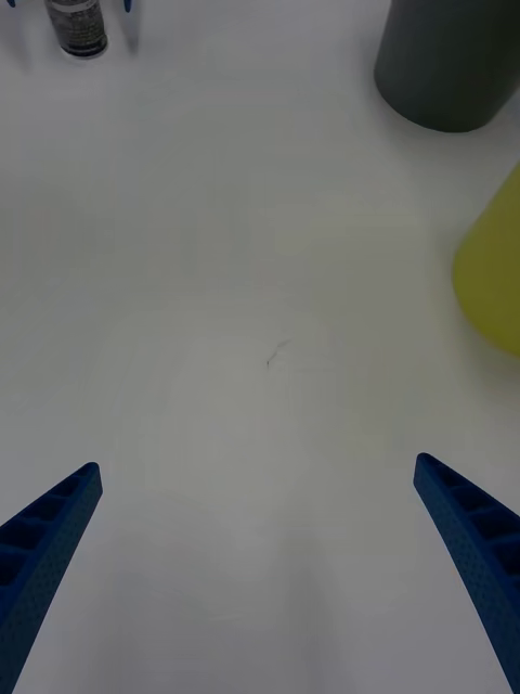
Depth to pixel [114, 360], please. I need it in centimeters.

That's 34.1 cm.

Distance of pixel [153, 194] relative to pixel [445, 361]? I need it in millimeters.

About 312 mm.

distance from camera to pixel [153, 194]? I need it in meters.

Depth: 0.405 m.

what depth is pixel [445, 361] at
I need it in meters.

0.378 m or so.

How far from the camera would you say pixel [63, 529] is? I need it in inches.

It's roughly 4.7 in from the lens.

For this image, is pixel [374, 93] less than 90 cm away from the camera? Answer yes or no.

yes

